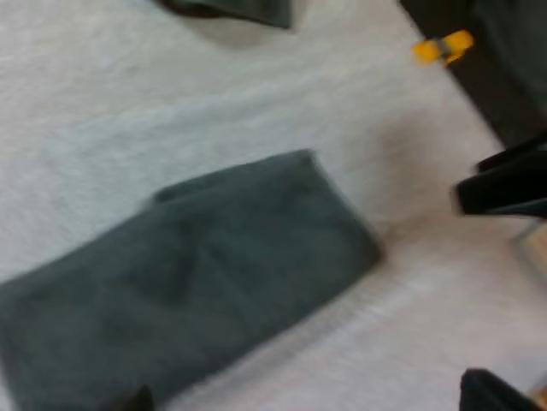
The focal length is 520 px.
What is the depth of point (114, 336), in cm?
33.6
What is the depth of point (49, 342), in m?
0.32
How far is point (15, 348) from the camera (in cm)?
31.0
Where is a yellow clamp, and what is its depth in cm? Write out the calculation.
Position in the image: (447, 49)
Edges: (441, 38), (449, 64)
Apparent span = √((449 − 441)² + (64 − 38)²) = 27 px
True span ≈ 3.4 cm
Distance = focal length × true span ÷ apparent span = 520 × 3.4 ÷ 27 = 65.5 cm
